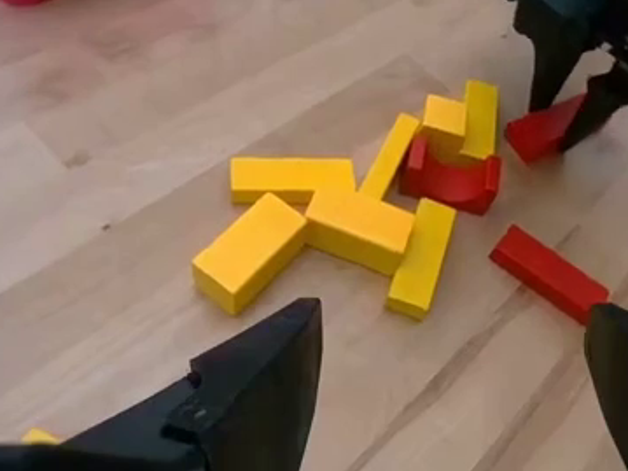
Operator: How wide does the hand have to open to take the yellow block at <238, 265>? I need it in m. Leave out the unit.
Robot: 0.035
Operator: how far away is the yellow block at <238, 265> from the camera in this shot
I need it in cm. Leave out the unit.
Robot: 29.7
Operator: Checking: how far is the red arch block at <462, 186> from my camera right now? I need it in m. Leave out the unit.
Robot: 0.379
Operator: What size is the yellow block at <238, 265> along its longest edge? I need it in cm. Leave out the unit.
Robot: 6.6
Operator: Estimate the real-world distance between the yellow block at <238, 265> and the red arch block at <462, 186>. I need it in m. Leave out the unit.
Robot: 0.158
